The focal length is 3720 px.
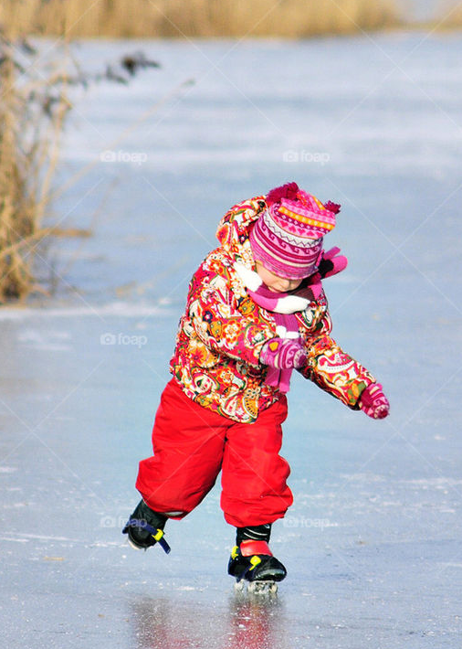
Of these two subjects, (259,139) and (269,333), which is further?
(259,139)

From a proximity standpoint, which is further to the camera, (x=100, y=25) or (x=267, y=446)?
(x=100, y=25)

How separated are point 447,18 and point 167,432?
119 feet

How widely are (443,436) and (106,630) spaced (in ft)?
11.3

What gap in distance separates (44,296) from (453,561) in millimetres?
6476

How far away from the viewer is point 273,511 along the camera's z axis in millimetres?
8442

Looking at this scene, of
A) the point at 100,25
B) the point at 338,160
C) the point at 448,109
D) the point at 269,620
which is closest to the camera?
the point at 269,620

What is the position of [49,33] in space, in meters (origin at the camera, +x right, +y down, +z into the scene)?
(-0.79, -1.27, 16.23)

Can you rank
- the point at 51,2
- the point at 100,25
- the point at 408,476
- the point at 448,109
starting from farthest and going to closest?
the point at 100,25
the point at 448,109
the point at 51,2
the point at 408,476

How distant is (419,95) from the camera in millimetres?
30781

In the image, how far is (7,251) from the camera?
14.1 meters

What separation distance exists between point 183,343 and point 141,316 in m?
5.40

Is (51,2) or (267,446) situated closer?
(267,446)

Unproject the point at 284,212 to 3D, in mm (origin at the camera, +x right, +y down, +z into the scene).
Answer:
(117, -244, 8114)

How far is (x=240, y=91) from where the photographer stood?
30670 millimetres

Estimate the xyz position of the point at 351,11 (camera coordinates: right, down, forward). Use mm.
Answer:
(1344, -3500, 41549)

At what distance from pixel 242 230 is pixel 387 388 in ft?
11.5

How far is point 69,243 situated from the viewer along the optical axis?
17099mm

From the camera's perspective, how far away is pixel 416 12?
4516 cm

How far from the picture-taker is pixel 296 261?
8.18 m

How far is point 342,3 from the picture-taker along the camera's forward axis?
136 feet

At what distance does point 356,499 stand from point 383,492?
166 mm

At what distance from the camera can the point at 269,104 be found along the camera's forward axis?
2837 centimetres
